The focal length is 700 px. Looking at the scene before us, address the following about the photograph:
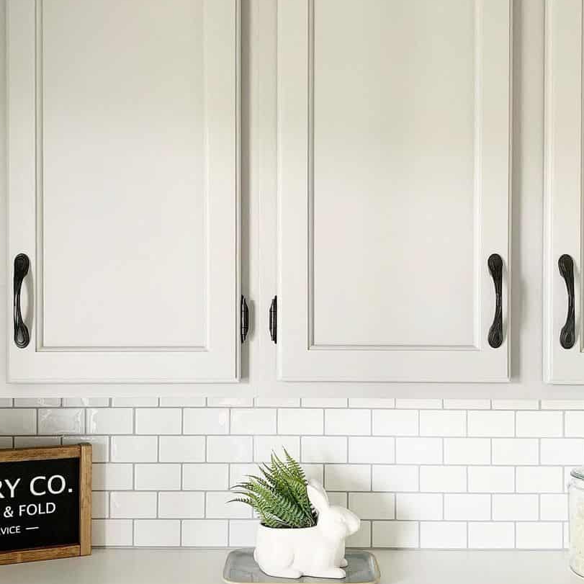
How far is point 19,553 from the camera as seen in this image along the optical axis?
1400 millimetres

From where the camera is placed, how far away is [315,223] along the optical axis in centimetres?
127

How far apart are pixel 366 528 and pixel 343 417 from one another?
9.8 inches

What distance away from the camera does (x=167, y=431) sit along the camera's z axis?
1552 mm

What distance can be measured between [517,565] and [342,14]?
1124mm

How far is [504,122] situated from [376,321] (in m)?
0.42

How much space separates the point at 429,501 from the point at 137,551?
651 mm

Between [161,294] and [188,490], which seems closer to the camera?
[161,294]

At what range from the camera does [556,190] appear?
1264mm

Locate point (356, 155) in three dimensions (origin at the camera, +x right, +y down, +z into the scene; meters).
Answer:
(0.12, -0.24, 1.27)

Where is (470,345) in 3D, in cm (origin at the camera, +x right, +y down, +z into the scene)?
(32, 10, 126)

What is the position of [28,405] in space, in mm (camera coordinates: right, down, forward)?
(-581, 250, 1539)

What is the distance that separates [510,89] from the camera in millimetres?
1268

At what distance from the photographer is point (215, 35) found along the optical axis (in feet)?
4.16

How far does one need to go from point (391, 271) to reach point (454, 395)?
253 millimetres

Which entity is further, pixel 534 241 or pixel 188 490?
pixel 188 490

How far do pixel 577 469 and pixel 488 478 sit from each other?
7.4 inches

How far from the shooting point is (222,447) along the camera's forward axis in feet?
5.09

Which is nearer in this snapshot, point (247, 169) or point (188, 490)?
point (247, 169)

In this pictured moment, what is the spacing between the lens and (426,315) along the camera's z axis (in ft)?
4.13

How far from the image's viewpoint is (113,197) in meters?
1.27
